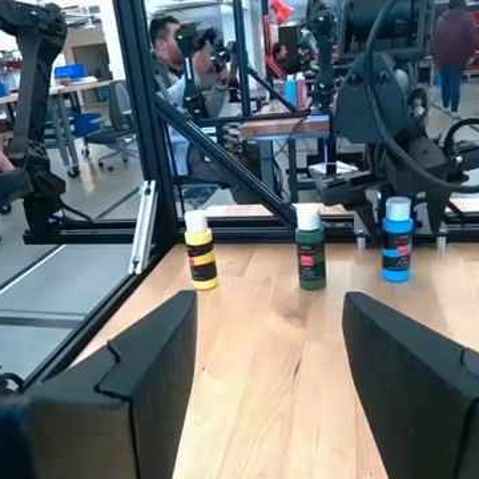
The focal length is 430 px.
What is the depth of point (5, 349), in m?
1.920
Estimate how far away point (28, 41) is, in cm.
64.3
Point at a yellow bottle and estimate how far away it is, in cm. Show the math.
Position in the image: (200, 234)
Edges: (195, 210), (205, 289)
Size in pixels = √((205 − 195)² + (289 − 210)²) = 80 px
Actual size ≈ 10.3 cm
Depth = focal length × actual size ÷ size in pixels = 430 × 10.3 ÷ 80 = 55.4 cm
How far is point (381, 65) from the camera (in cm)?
38.0
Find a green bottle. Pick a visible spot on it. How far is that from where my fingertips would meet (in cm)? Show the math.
Where the fingertips would meet: pixel (276, 310), depth ≈ 10.9 cm
Green bottle: pixel (309, 233), depth ≈ 50.3 cm
Ahead = object depth − fingertip depth = 50.3 − 10.9 = 39.4 cm
Right of the fingertips ≈ 7.6 cm
Down from the fingertips ≈ -2.2 cm
Total distance = √(ahead² + right² + down²) = √(39.4² + 7.6² + (-2.2)²) = 40.2 cm
